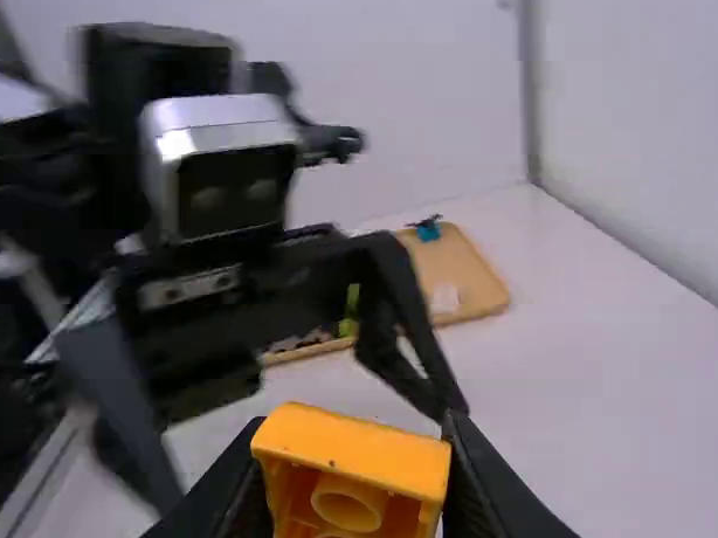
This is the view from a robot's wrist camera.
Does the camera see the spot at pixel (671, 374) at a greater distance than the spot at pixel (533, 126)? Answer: No
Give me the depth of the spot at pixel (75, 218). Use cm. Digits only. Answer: 22.3
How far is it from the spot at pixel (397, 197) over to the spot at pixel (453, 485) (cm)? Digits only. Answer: 80.1
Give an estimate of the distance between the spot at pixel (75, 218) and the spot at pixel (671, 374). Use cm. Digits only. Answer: 46.0
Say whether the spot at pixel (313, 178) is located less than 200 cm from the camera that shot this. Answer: Yes
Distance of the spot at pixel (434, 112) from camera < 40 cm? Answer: No
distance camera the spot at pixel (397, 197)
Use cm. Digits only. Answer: 85.9
